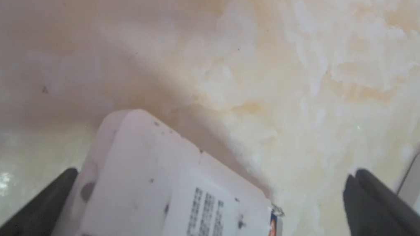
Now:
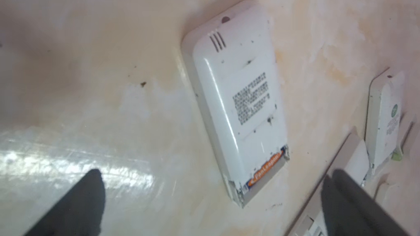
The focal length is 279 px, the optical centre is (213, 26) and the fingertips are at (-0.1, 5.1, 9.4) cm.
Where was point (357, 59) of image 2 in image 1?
[398, 63]
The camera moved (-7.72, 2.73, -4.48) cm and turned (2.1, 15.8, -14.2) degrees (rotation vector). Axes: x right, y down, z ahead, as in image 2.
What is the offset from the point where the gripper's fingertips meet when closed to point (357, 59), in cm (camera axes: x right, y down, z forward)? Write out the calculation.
Same point in image 1: (398, 63)
Lens distortion: small
With the camera's turn undone = (398, 63) rotated by (-2.1, -15.8, 14.2) degrees = (290, 99)
Disparity in x = 290 − 357 = -67 px
Pixels from centre = 290 − 213 = 77 px
Depth = (focal length × move right − pixels from centre × move ahead) ÷ disparity = (279 × (-7.72) − 77 × (-4.48)) ÷ (-67) = (-2153.88 − (-344.96)) ÷ (-67) = -1808.92 ÷ (-67) = 27.0 cm
Right of the camera ≈ 14.0 cm
Down from the camera ≈ 3.0 cm
From the fingertips = (right, down, depth) − fingertips = (14.0, 3.0, 27.0) − (-0.1, 5.1, 9.4) = (14.1, -2.1, 17.6) cm
Between the fingers? no
